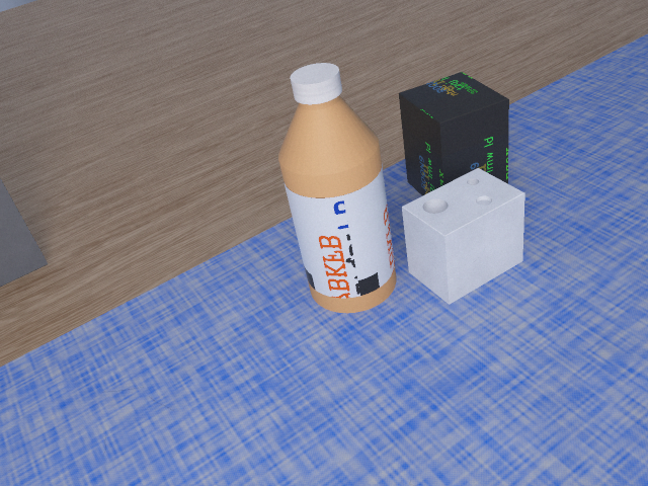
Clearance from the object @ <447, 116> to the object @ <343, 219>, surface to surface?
7.0 centimeters
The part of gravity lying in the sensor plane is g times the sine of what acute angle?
53°
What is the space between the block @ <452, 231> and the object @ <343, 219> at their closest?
1.0 centimeters
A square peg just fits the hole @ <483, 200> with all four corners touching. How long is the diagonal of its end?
1.1 centimeters
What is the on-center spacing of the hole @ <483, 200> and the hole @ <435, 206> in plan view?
3.3 centimeters
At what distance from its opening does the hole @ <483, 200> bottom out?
0.3 centimeters
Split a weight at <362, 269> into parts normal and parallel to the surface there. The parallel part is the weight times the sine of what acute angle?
90°
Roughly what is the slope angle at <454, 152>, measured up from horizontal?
90°
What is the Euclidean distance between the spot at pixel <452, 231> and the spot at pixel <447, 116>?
11.0 centimeters
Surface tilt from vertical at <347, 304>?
0°
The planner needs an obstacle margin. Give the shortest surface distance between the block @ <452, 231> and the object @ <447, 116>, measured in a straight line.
3.2 centimeters
